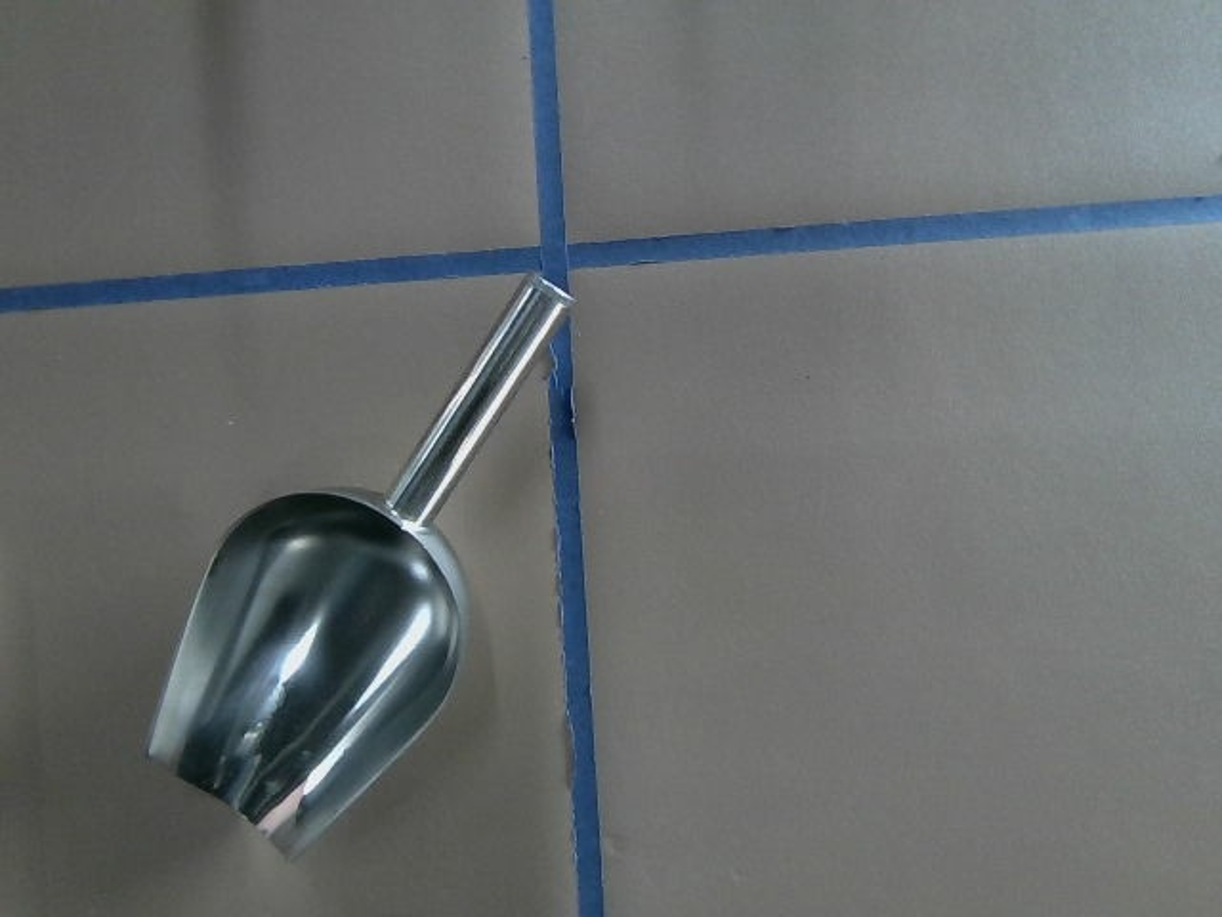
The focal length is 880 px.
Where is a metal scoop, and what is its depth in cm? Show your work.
Pixel: (319, 648)
Edge pixels: (269, 502), (465, 589)
Span in pixels = sqrt((465 - 269)^2 + (589 - 502)^2) = 214 px
Real span ≈ 7.4 cm
Depth = focal length * real span / span in pixels = 880 * 7.4 / 214 = 30.4 cm
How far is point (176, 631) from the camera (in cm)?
35.6
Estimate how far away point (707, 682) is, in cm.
34.3
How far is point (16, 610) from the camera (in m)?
0.359
